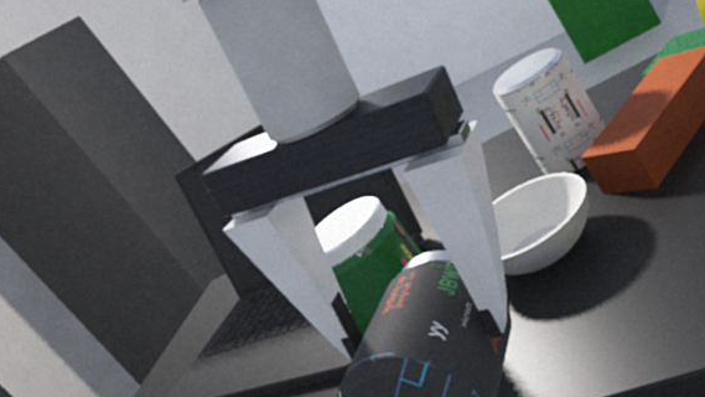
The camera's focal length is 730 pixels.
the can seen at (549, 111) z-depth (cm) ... 69.9
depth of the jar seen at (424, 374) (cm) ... 34.0
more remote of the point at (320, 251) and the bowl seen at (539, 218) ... bowl seen at (539, 218)
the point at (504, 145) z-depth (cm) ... 90.1
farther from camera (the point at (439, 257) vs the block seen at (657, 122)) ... block seen at (657, 122)
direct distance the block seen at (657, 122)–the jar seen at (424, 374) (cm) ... 39.2
